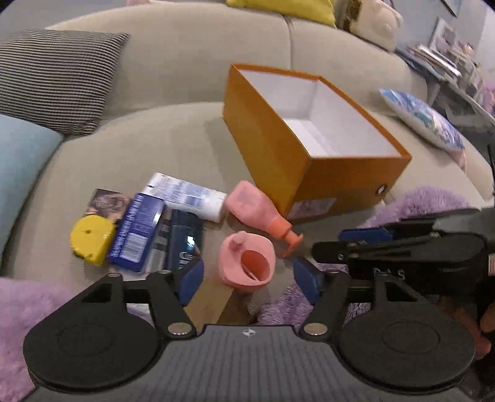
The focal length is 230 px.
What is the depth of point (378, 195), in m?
0.33
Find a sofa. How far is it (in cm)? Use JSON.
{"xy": [173, 71], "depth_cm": 47.9}
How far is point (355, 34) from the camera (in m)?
0.65
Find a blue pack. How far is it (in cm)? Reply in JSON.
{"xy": [138, 232], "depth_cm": 23.0}
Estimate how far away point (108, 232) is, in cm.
21.4
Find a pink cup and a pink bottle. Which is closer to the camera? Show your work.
Pink cup: at (246, 263), depth ≈ 20.9 cm
Pink bottle: at (257, 210), depth ≈ 26.7 cm
Comparison: 20.9 < 26.7
Closer to the camera: pink cup
